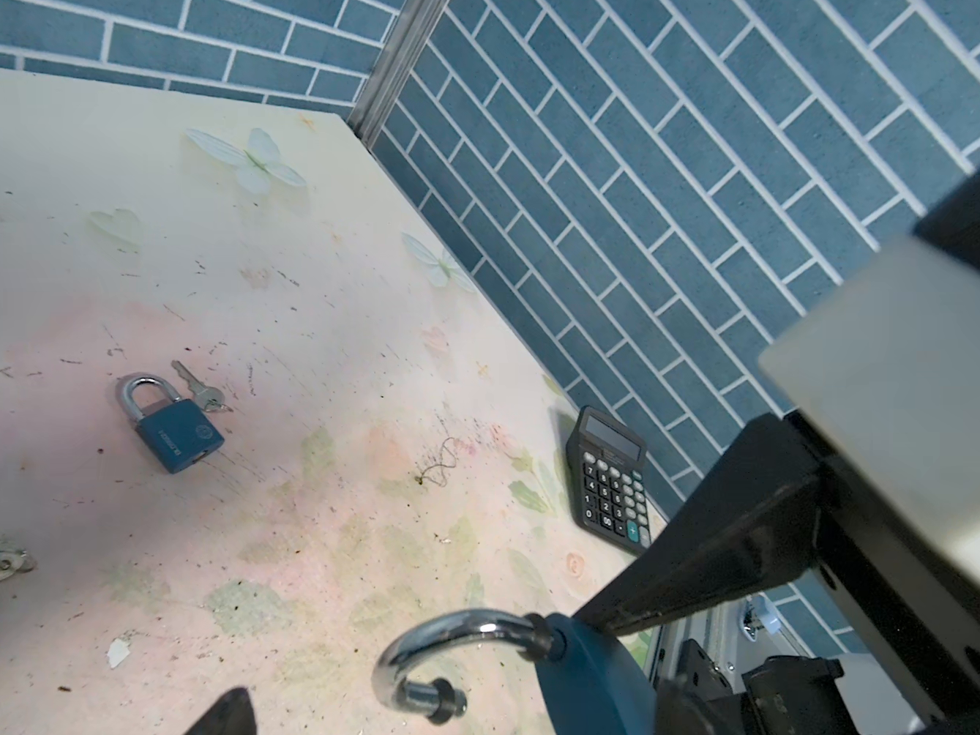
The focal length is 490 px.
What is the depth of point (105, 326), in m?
0.327
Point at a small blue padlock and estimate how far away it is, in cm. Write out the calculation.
Pixel: (176, 430)
Edges: (135, 377), (199, 459)
Apparent size = sqrt((199 - 135)^2 + (459 - 377)^2) = 104 px
Physical size: about 6.9 cm
Depth = focal length * physical size / apparent size = 490 * 6.9 / 104 = 32.5 cm
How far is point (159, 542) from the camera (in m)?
0.281
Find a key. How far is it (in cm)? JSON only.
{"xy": [210, 396], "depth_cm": 34.5}
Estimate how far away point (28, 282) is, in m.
0.310
